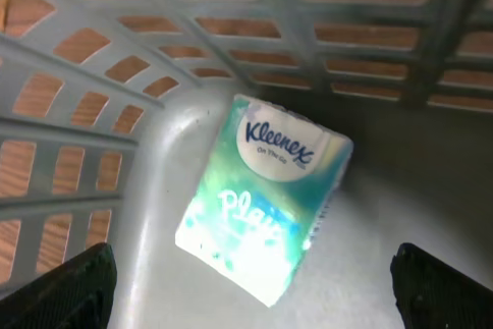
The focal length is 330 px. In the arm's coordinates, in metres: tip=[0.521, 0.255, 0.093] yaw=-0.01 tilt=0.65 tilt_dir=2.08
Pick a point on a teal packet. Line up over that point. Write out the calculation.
Teal packet: pixel (279, 157)
Going straight down, the gripper lands at: (282, 240)
Error right in the image ≈ 0.000 m
Error up in the image ≈ 0.034 m
Image right, in the arm's axes = (cos(yaw), sin(yaw)) = (cos(-0.01), sin(-0.01)) = (1.000, -0.010)
Image up, in the arm's axes = (-sin(yaw), cos(yaw)) = (0.010, 1.000)
Move = error right × image right + error up × image up = 0.000 × (1.000, -0.010) + 0.034 × (0.010, 1.000) = (0.000, 0.034) m
New position = tip + move = (0.521, 0.255) + (0.000, 0.034) = (0.521, 0.289) m
Distance to move = √(0.000² + 0.034²) = 0.034 m
Lined up before the move (within 0.02 m)? 0.034 ≥ 0.02, so no
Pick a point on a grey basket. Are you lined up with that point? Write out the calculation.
Grey basket: pixel (457, 187)
Going straight down, the gripper lands at: (282, 240)
Error right in the image ≈ 0.067 m
Error up in the image ≈ 0.022 m
Image right, in the arm's axes = (cos(yaw), sin(yaw)) = (cos(-0.01), sin(-0.01)) = (1.000, -0.010)
Image up, in the arm's axes = (-sin(yaw), cos(yaw)) = (0.010, 1.000)
Move = error right × image right + error up × image up = 0.067 × (1.000, -0.010) + 0.022 × (0.010, 1.000) = (0.067, 0.021) m
New position = tip + move = (0.521, 0.255) + (0.067, 0.021) = (0.588, 0.276) m
Distance to move = √(0.067² + 0.021²) = 0.070 m
Lined up (within 0.02 m)? 0.070 ≥ 0.02, so no
